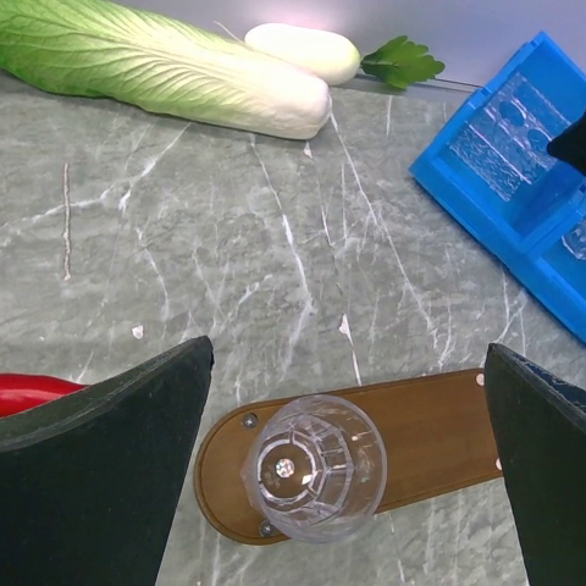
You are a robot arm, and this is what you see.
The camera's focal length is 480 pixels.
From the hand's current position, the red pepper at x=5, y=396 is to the left.
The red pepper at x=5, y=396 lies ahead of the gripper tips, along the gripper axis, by 2.5 centimetres.
